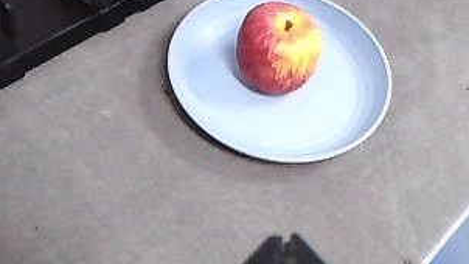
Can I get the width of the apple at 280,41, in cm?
7.2 cm or so.
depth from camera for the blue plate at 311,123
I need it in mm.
Roughly 604 mm.
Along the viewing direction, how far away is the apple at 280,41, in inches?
Roughly 23.0 in from the viewpoint.
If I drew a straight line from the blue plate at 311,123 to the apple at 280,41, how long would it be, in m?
roughly 0.076 m
